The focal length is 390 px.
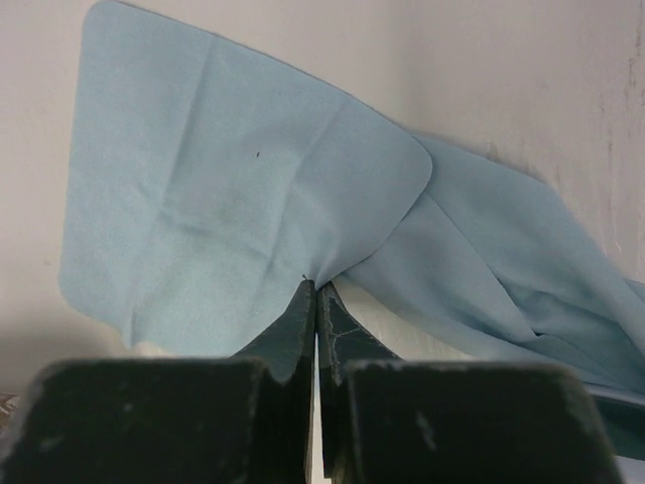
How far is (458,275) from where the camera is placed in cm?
13.6

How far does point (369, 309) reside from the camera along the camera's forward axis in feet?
0.498

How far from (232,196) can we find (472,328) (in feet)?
0.331

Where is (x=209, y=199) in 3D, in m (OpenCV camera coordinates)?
(-0.044, -0.017, 0.153)

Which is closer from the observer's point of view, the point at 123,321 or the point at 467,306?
the point at 467,306

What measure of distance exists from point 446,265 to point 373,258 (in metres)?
0.026

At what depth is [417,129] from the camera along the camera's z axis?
12.8 centimetres

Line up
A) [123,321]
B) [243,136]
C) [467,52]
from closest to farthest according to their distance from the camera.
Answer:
1. [467,52]
2. [243,136]
3. [123,321]

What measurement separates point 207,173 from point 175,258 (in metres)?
0.040

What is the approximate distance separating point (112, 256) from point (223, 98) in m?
0.088

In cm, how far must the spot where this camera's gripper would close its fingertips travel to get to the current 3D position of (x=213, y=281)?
4.6

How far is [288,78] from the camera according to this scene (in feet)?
0.435

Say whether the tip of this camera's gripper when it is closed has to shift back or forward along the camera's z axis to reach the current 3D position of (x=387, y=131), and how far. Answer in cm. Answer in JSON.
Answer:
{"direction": "back", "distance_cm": 1.9}

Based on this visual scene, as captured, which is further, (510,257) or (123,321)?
(123,321)

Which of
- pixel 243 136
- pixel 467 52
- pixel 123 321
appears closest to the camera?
pixel 467 52

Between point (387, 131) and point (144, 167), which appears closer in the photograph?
point (387, 131)

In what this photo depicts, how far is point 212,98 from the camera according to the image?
141mm

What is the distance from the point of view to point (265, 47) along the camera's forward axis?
0.132 m

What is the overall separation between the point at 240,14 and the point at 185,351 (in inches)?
5.48

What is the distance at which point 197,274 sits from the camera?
165 mm

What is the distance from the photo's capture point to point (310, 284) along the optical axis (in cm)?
13.8

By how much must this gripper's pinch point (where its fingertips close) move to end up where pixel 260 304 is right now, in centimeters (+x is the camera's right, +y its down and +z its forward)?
(-2.4, 0.8, 1.2)

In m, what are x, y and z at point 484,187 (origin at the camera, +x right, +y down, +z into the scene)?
(0.052, -0.018, 0.127)

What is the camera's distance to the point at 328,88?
0.429ft

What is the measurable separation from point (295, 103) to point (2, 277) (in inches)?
6.81

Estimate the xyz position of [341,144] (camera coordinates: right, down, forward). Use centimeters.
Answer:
(0.6, -3.4, 13.6)

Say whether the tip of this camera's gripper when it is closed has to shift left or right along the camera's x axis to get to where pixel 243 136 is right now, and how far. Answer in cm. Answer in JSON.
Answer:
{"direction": "left", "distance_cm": 2.7}
